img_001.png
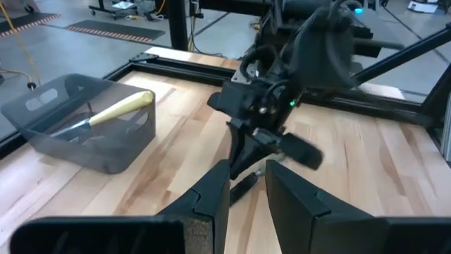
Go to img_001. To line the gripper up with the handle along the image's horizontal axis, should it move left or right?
left
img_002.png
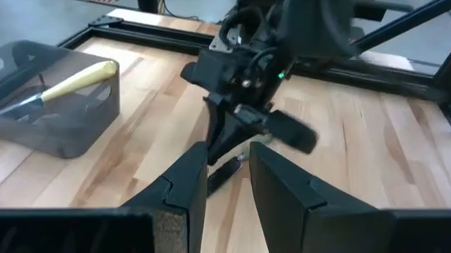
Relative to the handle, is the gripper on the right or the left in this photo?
right
